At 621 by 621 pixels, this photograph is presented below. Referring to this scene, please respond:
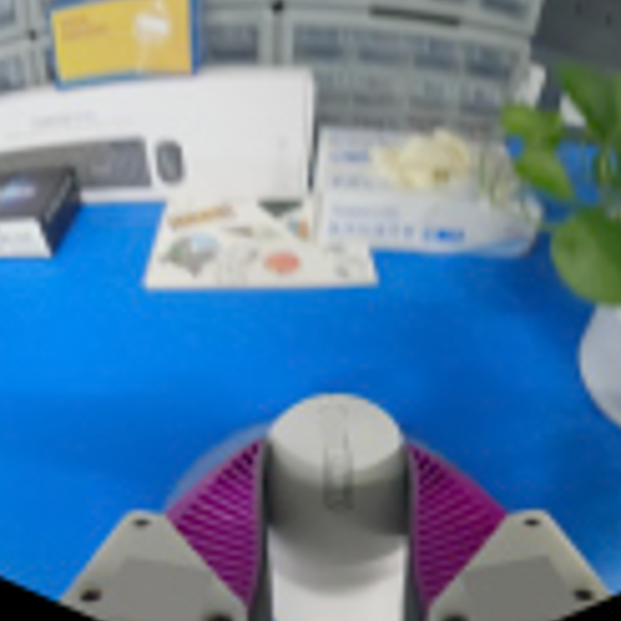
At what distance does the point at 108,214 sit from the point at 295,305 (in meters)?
0.24

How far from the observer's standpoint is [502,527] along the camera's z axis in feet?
0.29

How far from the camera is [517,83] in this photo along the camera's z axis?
422 mm

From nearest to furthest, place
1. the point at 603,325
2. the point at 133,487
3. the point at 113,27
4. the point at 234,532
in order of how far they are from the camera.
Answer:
the point at 234,532, the point at 133,487, the point at 603,325, the point at 113,27

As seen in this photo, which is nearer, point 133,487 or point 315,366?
point 133,487

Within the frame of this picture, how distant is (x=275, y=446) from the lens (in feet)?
0.44

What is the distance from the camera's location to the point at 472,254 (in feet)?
1.38

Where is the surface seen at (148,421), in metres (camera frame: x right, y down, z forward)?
(-0.115, 0.080, 0.293)

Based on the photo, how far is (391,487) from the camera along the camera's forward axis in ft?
0.41

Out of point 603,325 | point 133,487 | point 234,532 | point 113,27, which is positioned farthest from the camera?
point 113,27

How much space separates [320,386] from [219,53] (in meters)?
0.34

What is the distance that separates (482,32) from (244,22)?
25.2 cm

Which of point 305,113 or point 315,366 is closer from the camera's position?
point 315,366

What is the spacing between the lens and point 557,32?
48.8 centimetres

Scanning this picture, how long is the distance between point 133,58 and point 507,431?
0.45 meters

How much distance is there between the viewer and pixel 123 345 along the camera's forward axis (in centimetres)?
33.4

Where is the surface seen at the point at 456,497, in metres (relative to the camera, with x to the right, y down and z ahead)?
(0.039, 0.052, 0.108)

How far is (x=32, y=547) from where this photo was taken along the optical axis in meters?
0.22

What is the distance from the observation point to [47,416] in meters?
0.29

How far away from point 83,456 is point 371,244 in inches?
12.27

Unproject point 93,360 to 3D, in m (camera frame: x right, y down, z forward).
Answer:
(-0.174, 0.043, 0.323)

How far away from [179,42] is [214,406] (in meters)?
0.31

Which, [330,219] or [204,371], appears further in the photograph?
[330,219]
